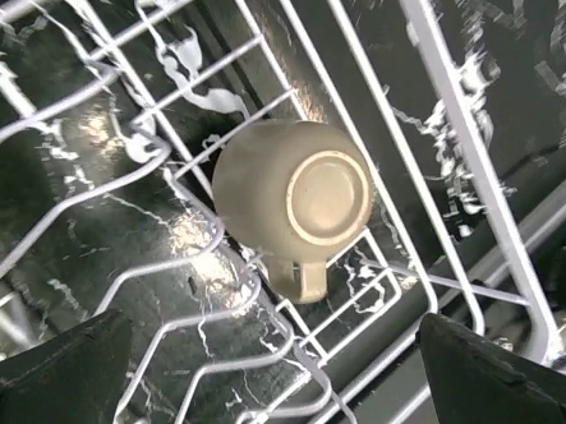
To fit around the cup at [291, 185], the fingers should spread 73 millimetres.
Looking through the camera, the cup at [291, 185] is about 199 millimetres away.
